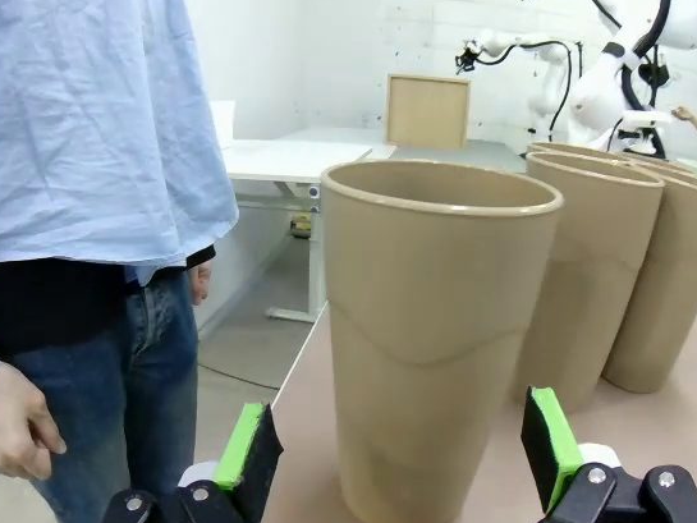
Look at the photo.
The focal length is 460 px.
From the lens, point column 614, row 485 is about 8.0 centimeters away.
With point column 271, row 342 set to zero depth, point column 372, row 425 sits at -198.2 centimeters.
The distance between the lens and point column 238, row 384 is 180.5 centimeters.
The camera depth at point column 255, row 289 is 269.3 centimeters.
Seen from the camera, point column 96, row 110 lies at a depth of 33.6 centimeters.
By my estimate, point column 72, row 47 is 30.6 centimeters from the camera.
